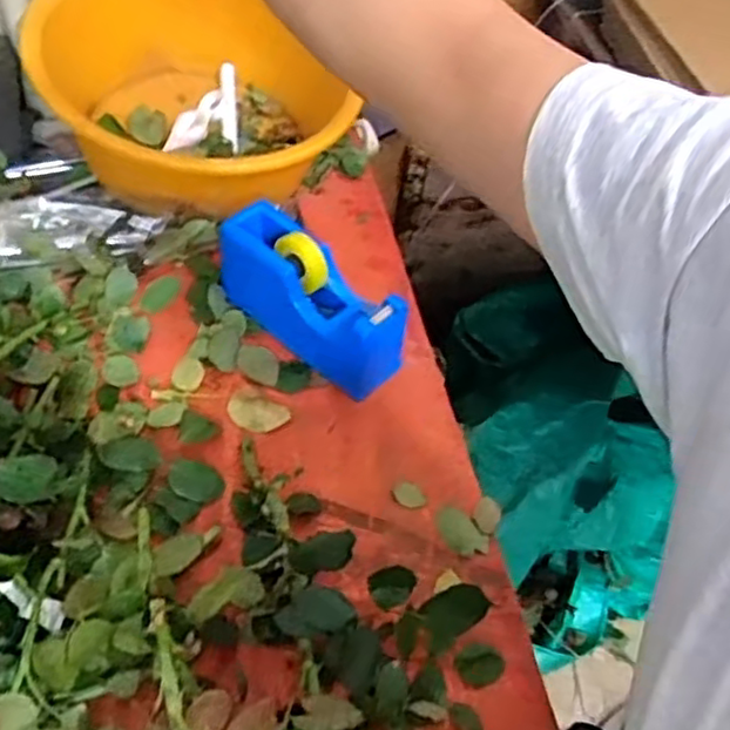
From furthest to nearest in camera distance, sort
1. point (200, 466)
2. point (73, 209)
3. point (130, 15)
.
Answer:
1. point (130, 15)
2. point (73, 209)
3. point (200, 466)

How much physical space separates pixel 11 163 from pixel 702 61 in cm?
101.2

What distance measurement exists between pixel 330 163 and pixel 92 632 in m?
0.629

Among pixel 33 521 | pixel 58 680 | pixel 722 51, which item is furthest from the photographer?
pixel 722 51

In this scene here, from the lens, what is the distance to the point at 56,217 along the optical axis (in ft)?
2.714

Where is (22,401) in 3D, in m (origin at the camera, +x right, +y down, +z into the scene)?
(-0.317, 0.034, 0.712)

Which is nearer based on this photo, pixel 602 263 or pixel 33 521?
pixel 602 263

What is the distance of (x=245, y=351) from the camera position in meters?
0.770

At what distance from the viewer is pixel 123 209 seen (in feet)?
2.805

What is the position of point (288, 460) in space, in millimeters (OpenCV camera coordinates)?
(-70, 87, 698)

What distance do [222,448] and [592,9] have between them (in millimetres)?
780

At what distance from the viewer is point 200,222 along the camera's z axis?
835 millimetres

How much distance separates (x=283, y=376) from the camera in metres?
0.756

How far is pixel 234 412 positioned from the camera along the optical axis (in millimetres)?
713

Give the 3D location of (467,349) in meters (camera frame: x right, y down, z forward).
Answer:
(0.201, -0.031, 1.503)

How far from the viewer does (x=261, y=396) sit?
733 mm

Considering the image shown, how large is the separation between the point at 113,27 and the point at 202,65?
12.0 centimetres

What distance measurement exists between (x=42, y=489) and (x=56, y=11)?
24.17 inches

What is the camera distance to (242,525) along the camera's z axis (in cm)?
65.3

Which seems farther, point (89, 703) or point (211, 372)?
point (211, 372)

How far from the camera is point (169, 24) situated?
0.946 metres

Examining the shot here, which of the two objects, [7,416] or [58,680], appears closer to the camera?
[58,680]

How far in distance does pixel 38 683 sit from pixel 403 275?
538mm
